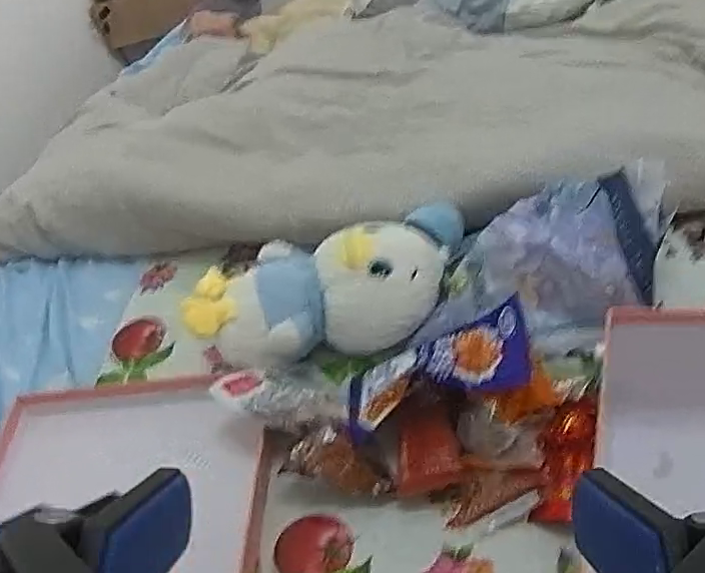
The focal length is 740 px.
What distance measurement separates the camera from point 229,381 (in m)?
0.677

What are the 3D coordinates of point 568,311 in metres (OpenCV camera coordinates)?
(0.199, 0.022, 0.664)

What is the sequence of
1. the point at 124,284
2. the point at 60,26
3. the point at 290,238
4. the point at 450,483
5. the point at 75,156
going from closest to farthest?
1. the point at 450,483
2. the point at 290,238
3. the point at 124,284
4. the point at 75,156
5. the point at 60,26

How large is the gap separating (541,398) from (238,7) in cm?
107.7

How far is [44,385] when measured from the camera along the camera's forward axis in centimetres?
81.7

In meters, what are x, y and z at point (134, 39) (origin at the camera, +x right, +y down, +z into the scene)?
(-0.601, -0.678, 1.903)

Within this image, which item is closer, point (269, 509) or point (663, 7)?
point (269, 509)

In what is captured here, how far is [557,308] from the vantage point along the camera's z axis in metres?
0.668

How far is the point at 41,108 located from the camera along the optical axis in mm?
1708

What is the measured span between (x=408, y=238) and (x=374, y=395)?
15.8 centimetres

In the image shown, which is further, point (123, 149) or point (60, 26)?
point (60, 26)

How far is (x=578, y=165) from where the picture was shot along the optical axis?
0.732 m

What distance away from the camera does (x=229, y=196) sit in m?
0.853

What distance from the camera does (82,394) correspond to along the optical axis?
763 mm

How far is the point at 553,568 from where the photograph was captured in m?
0.523

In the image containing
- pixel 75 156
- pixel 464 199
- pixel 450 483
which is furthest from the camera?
pixel 75 156

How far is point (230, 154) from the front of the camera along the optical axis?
904 mm

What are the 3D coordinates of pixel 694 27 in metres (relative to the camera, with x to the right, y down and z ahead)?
(0.440, -0.339, 0.850)

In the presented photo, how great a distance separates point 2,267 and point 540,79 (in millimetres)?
807

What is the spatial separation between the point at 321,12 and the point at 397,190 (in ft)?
1.856

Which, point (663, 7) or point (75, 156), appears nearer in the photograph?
point (663, 7)

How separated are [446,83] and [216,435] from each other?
52.7 centimetres

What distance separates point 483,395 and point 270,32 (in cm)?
86.0
